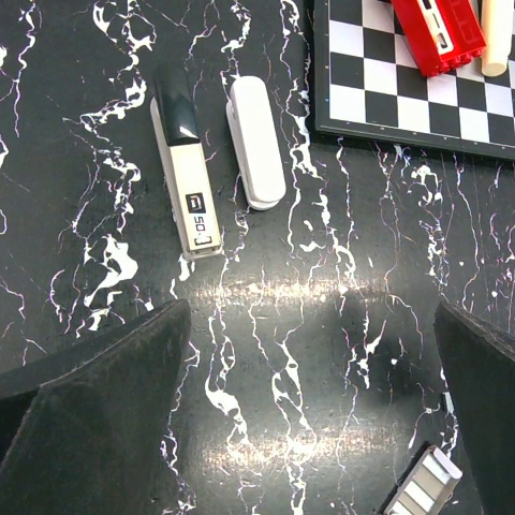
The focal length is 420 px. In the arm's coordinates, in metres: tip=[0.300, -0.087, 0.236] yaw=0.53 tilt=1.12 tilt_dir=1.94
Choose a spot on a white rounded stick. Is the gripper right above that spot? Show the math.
White rounded stick: pixel (493, 54)
Spot straight below the gripper: (232, 336)
Gap right in the image ≈ 0.249 m
Gap up in the image ≈ 0.295 m
Image right, in the arm's axes = (cos(yaw), sin(yaw)) = (cos(0.53), sin(0.53)) = (0.863, 0.506)
Image up, in the arm's axes = (-sin(yaw), cos(yaw)) = (-0.506, 0.863)
Move = gap right · image right + gap up · image up = 0.249 · (0.863, 0.506) + 0.295 · (-0.506, 0.863) = (0.066, 0.381) m
Goal = tip + move = (0.300, -0.087) + (0.066, 0.381) = (0.366, 0.294) m
Length of the move = √(0.066² + 0.381²) = 0.387 m
Lined up (within 0.02 m)? 0.387 ≥ 0.02, so no
